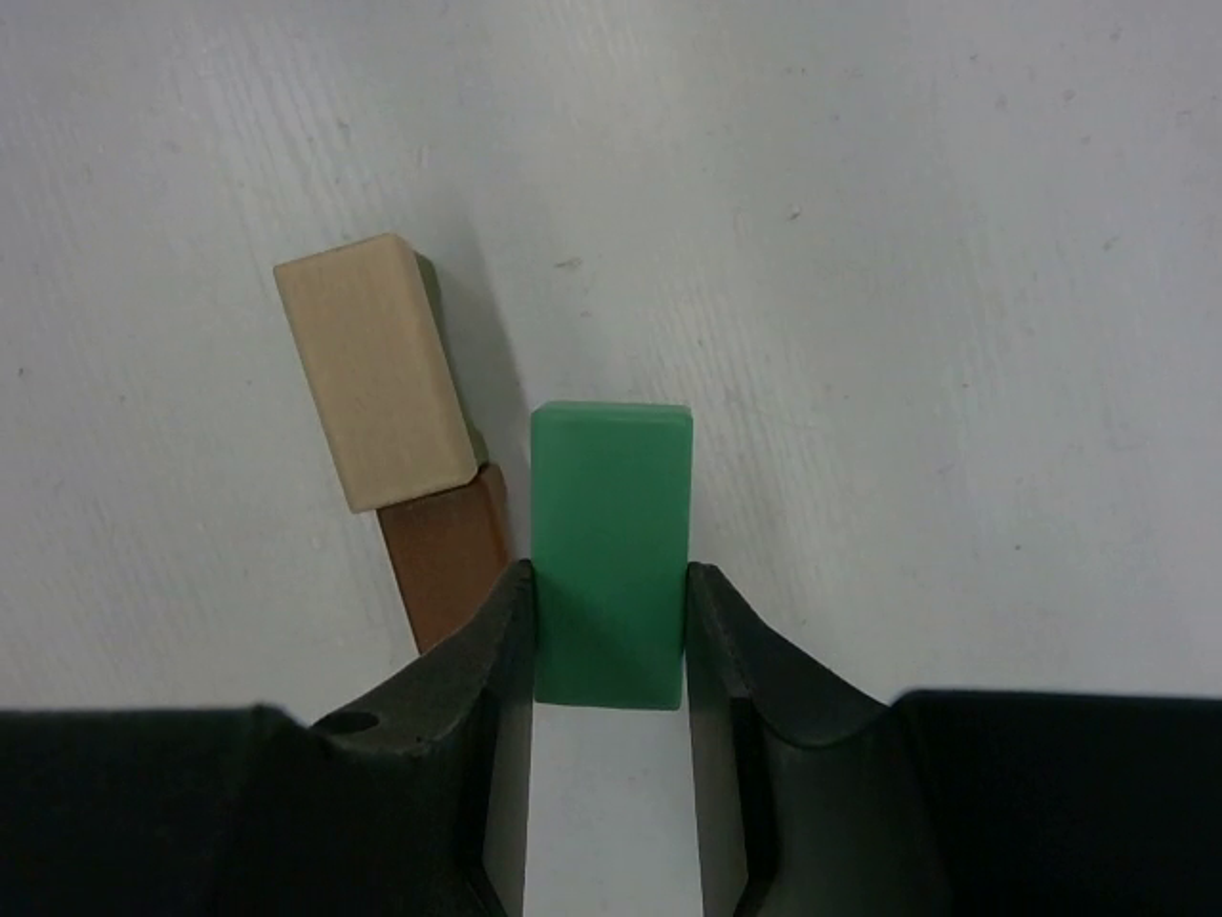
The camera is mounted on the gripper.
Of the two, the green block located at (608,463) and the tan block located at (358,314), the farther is the tan block.
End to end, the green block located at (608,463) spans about 2.3 inches.
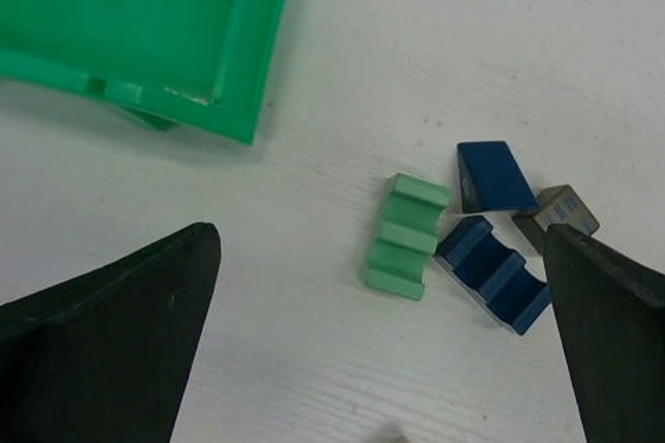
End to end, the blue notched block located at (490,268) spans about 2.4 inches.
